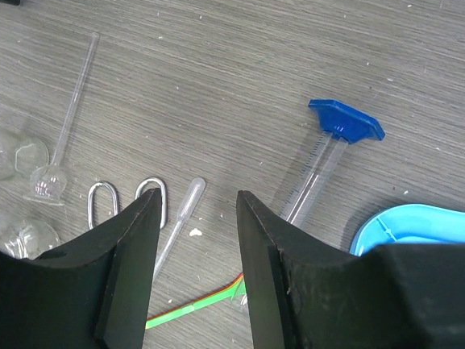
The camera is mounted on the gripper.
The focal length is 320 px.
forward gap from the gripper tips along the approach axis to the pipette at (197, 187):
74 millimetres
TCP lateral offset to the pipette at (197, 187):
Left: 3 millimetres
